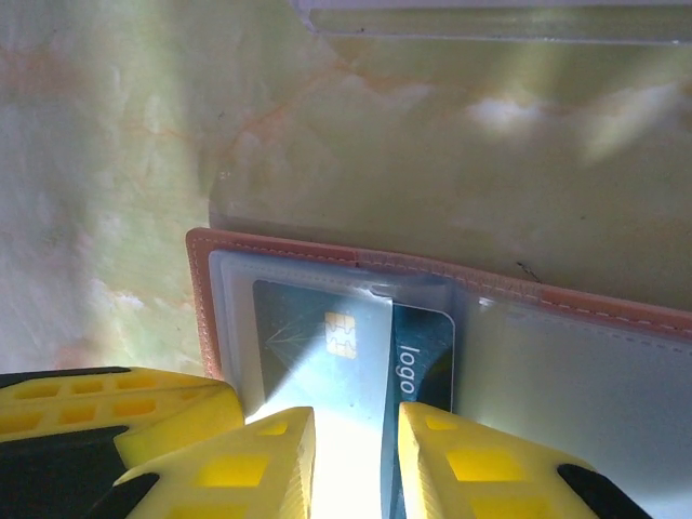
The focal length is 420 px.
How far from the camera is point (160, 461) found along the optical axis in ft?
0.221

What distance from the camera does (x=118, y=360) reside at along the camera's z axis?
0.185 meters

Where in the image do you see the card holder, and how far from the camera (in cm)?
(202, 283), 13.5 cm

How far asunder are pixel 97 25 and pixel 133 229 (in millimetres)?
67

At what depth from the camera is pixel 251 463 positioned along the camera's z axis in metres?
0.070

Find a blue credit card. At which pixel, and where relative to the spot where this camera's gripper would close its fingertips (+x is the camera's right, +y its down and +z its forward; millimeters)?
[315,325], offset (-10, -20, 10)

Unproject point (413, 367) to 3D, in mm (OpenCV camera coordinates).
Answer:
(14, 23, 91)

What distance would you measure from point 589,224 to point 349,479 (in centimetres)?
8.7

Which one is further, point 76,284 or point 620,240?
point 76,284

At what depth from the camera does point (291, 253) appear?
0.377 ft

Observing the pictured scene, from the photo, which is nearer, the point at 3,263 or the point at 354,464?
the point at 354,464

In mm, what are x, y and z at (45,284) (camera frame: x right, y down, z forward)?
(-148, 12, 203)

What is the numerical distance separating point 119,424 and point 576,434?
10.0cm

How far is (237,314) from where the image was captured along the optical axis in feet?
0.388

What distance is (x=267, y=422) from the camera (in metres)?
0.081

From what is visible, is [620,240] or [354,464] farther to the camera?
[354,464]

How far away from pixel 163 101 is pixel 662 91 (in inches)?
4.93

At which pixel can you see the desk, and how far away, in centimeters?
(131, 130), 13.9 centimeters

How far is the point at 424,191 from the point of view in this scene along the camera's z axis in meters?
0.093

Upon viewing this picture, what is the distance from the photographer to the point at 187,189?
0.132 m
